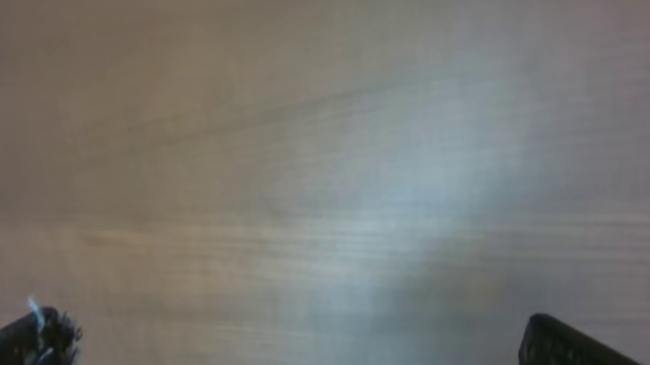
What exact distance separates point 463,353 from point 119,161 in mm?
345

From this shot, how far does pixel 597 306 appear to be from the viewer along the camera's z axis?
1.077 feet

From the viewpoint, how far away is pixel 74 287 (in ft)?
1.40

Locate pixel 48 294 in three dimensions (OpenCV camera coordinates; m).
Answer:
(-0.273, 0.110, 0.433)

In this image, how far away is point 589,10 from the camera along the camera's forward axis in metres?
0.34

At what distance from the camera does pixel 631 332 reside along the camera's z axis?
0.32 m

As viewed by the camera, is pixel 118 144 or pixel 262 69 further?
pixel 118 144

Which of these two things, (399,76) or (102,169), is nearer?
(399,76)

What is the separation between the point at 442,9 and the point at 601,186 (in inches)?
7.10

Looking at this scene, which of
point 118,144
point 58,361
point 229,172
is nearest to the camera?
point 58,361

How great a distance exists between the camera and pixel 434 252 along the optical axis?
356 mm

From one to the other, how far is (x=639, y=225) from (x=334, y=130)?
23.0 cm

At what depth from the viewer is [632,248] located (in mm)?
326

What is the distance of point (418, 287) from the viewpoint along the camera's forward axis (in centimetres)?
35.6

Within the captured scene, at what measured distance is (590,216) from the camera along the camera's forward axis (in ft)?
1.09

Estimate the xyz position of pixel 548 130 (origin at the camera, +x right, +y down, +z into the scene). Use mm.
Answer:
(166, -39, 344)

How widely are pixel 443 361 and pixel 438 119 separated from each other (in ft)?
0.61

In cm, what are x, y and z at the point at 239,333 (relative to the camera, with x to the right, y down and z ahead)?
(-7.3, 12.8, 38.6)

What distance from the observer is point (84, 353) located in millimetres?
420

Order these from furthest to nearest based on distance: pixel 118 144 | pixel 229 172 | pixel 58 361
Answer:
1. pixel 118 144
2. pixel 229 172
3. pixel 58 361

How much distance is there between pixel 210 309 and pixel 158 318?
0.05 m

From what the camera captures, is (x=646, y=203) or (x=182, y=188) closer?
(x=646, y=203)

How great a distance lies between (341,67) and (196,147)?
14.9 centimetres
